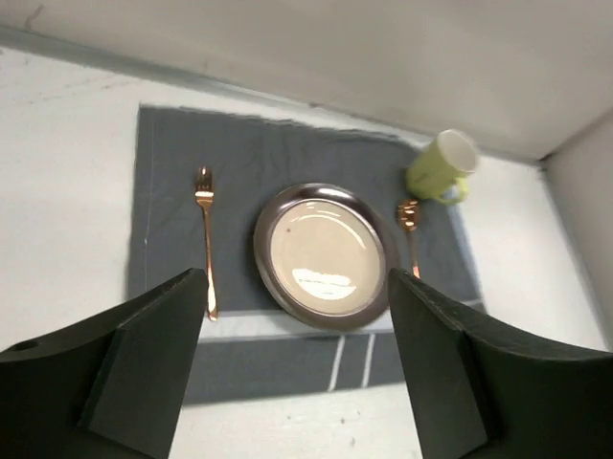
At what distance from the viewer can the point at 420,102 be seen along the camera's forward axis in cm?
70.9

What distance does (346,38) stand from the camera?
22.64 inches

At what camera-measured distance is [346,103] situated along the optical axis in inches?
27.51

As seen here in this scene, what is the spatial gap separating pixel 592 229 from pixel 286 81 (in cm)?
71.2

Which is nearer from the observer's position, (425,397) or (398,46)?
(425,397)

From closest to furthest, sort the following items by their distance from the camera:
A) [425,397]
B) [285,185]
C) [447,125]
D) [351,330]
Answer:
[425,397], [351,330], [285,185], [447,125]

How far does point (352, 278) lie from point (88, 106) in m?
0.439

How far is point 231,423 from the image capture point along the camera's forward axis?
1.361 ft

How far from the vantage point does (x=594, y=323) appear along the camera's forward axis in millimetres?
717

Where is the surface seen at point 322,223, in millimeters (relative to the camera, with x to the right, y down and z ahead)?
(20, -17, 562)

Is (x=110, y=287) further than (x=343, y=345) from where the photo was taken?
No

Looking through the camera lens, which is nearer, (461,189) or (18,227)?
(18,227)

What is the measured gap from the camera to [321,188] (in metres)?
0.570

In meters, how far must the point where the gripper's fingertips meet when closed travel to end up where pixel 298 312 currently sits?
0.331

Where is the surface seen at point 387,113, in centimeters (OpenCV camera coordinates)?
(15.3, -23.8, 72.9)

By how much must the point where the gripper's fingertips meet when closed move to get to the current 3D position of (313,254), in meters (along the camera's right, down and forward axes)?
(0.012, 0.012, 0.385)

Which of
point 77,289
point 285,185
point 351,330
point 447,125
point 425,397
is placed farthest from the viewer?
point 447,125

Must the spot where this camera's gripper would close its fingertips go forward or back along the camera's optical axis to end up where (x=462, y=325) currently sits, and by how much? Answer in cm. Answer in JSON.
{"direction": "back", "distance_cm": 6.3}

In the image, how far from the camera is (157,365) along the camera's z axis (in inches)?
4.11

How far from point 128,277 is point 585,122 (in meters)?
0.926

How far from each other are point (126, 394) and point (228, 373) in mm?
367

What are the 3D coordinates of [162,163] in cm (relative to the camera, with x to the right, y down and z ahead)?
(-20.1, -9.9, 51.1)

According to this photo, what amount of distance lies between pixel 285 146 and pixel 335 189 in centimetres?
10.8

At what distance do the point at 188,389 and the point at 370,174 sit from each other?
43.3cm

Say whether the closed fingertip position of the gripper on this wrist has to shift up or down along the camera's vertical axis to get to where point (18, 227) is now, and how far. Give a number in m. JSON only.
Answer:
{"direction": "up", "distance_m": 0.025}

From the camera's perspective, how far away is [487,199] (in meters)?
0.752

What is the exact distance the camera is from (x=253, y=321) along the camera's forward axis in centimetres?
46.7
